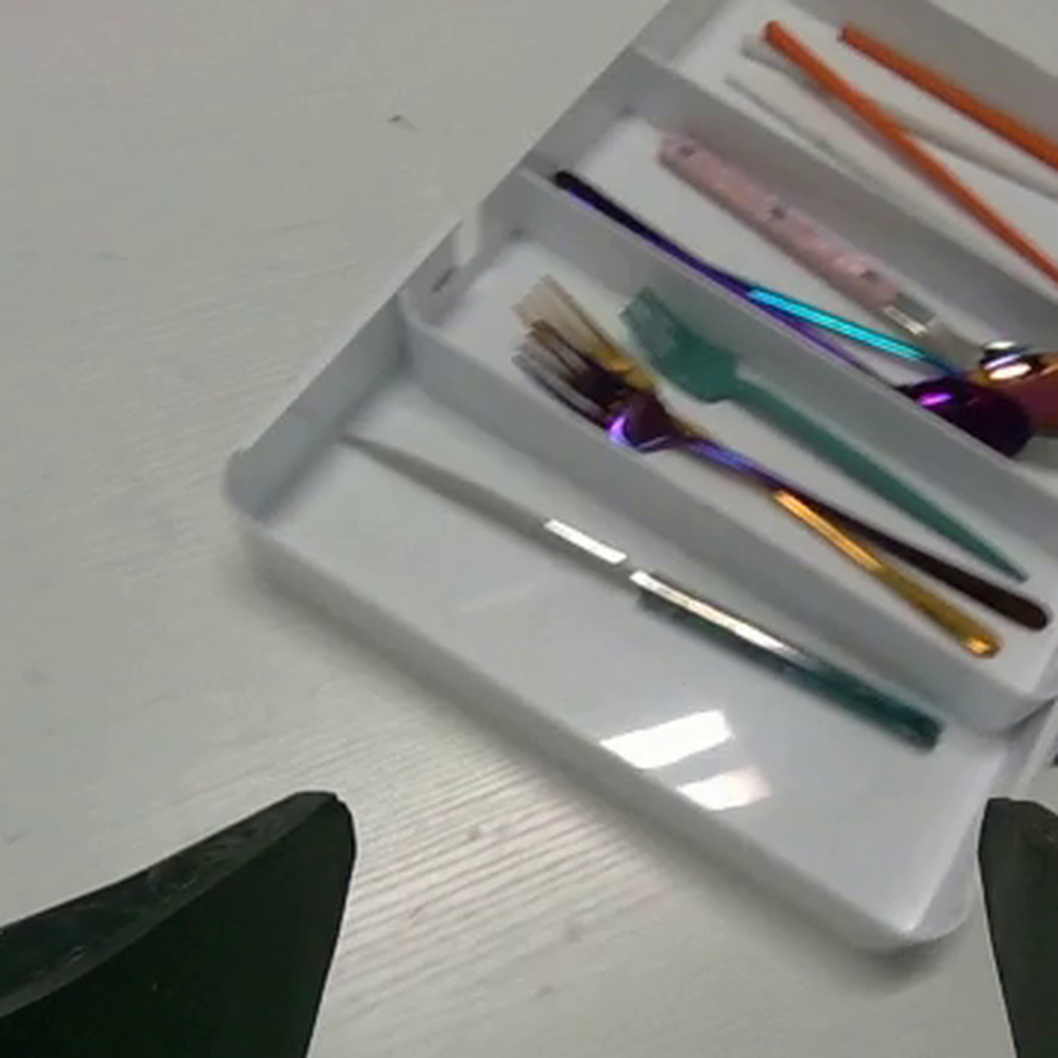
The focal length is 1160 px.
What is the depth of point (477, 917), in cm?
36.9
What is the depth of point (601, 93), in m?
0.454
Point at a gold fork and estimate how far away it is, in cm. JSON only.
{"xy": [551, 311], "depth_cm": 43.9}
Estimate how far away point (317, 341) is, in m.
0.427
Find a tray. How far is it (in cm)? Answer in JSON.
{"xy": [852, 823], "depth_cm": 39.6}
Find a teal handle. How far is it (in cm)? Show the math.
Position in the image: (660, 595)
Endpoints: (633, 582), (939, 737)
Size in pixels = √((939 − 633)² + (737 − 582)²) = 343 px
Real size ≈ 12.0 cm
Depth = focal length × real size / size in pixels = 1160 × 12.0 / 343 = 40.6 cm
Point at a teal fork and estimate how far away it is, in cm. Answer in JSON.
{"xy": [675, 344], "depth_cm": 43.9}
